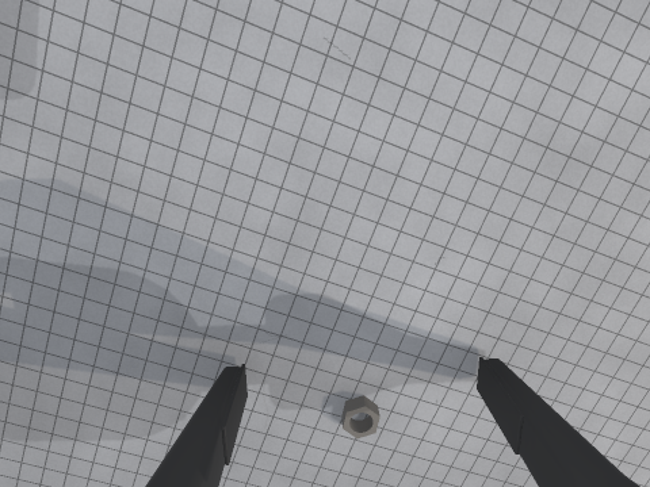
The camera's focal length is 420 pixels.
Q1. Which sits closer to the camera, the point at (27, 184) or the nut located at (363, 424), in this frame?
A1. The point at (27, 184)

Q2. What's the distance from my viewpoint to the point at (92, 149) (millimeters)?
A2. Roughly 133 millimeters

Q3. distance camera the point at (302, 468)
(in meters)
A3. Roughly 0.170 meters

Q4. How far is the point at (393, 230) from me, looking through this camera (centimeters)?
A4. Roughly 14.2 centimeters

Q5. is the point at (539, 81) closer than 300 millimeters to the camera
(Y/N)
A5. Y

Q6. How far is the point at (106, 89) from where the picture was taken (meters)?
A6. Roughly 0.128 meters

